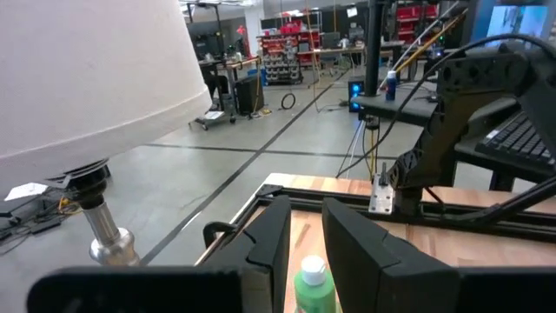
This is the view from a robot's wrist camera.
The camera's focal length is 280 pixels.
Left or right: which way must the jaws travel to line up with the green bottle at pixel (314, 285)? Right
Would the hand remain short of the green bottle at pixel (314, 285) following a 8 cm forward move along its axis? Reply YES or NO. YES
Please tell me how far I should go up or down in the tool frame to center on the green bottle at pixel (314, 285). 19.5 cm down
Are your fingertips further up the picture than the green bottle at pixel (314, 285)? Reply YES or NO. YES
